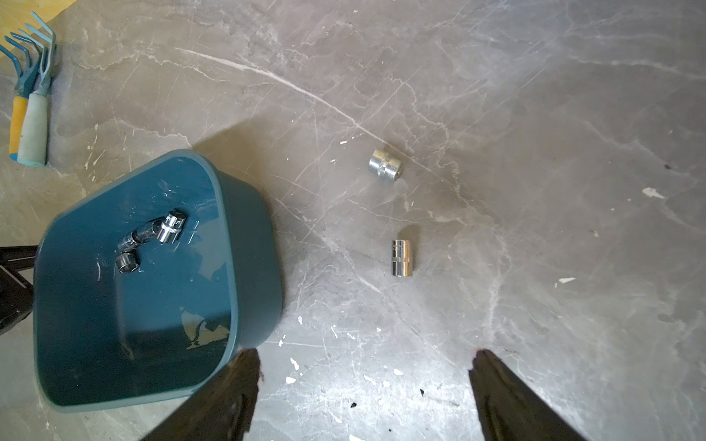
Compute the x-y correction (end-effector frame, no approach) needed to point the gripper at the small socket located at x=383, y=164. Give it in centimetres. Positive means right and up.
+1.9, +3.9
